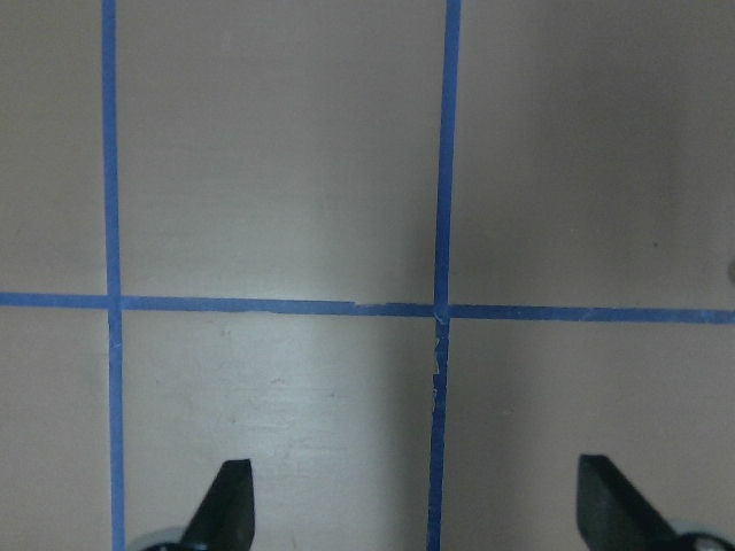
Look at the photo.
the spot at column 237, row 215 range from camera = 38.4 cm.
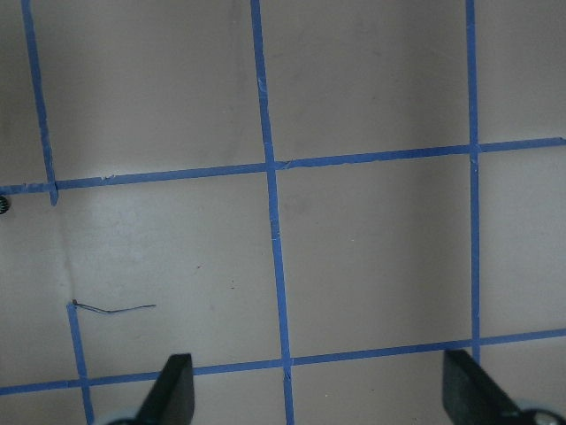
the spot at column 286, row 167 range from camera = 47.4 cm.
